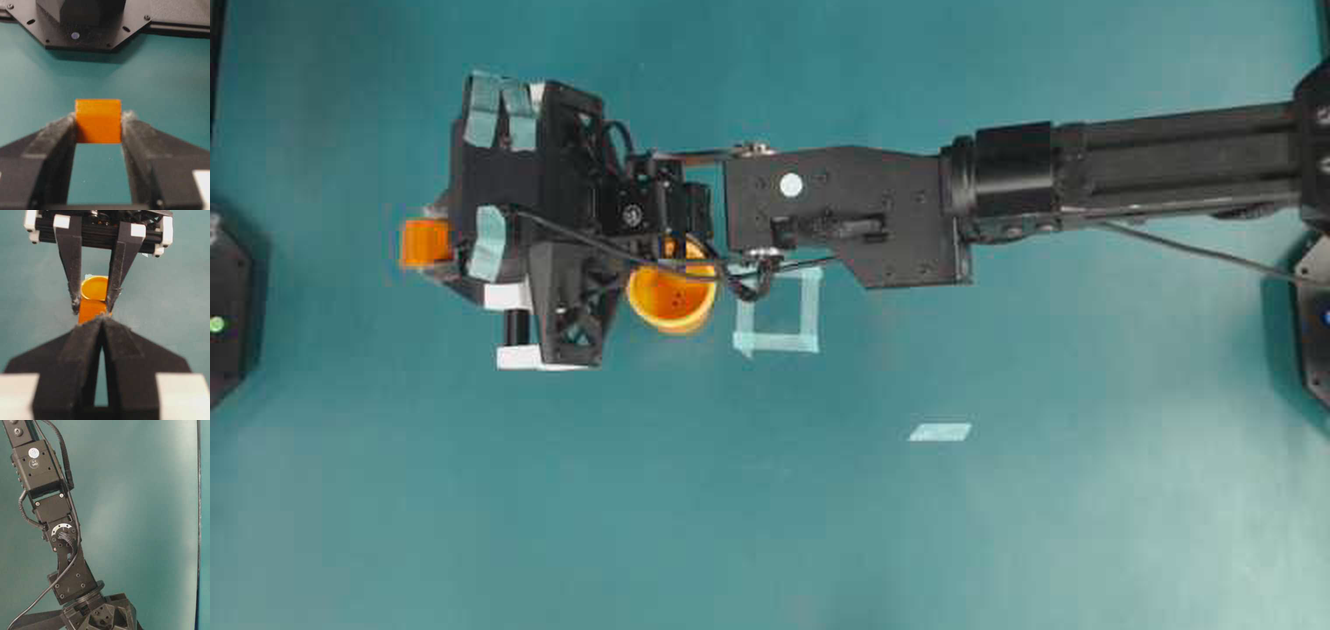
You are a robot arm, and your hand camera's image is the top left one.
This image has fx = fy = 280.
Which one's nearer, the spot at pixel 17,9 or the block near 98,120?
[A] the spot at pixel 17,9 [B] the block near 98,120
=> [B] the block near 98,120
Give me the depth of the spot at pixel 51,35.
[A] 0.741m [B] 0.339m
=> [B] 0.339m
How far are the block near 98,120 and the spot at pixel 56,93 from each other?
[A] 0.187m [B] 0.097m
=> [A] 0.187m
